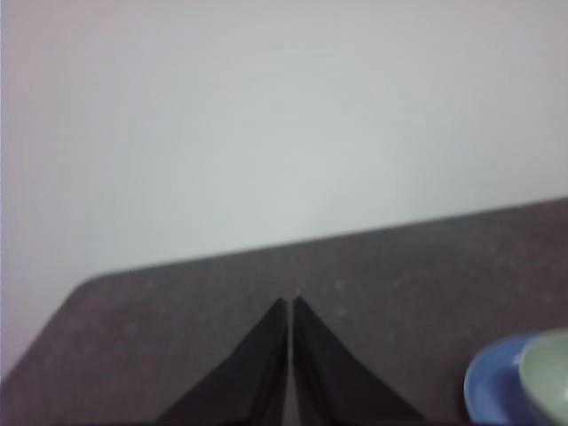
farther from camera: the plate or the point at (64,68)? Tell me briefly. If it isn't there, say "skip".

The point at (64,68).

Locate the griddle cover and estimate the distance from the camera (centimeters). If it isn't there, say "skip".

skip

